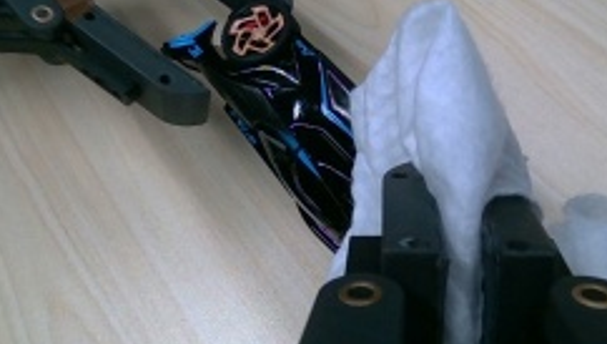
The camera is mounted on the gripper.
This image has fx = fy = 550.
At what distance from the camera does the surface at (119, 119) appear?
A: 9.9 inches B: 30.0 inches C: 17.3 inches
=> A
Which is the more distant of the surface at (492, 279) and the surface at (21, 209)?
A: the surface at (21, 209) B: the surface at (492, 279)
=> A
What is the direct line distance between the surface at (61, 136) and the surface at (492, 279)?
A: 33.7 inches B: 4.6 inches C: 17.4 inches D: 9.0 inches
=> D
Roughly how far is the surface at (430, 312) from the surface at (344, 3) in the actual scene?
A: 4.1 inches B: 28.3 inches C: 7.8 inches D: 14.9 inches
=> C
